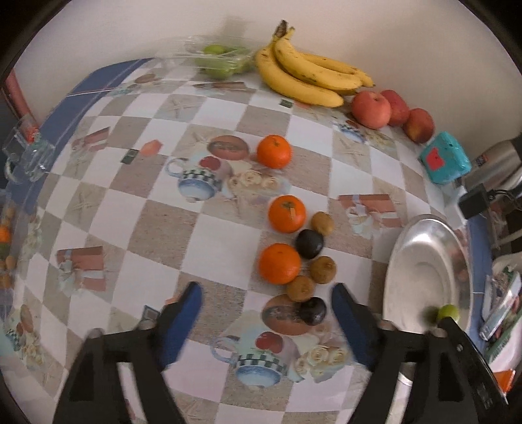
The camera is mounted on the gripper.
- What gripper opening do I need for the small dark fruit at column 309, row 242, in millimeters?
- 27mm wide.
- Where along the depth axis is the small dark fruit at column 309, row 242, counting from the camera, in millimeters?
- The small dark fruit at column 309, row 242 sits about 181mm away.
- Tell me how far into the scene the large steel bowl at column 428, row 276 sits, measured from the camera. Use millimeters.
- About 211mm.
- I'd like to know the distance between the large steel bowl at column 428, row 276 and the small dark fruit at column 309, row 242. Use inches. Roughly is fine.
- It comes to 8in.
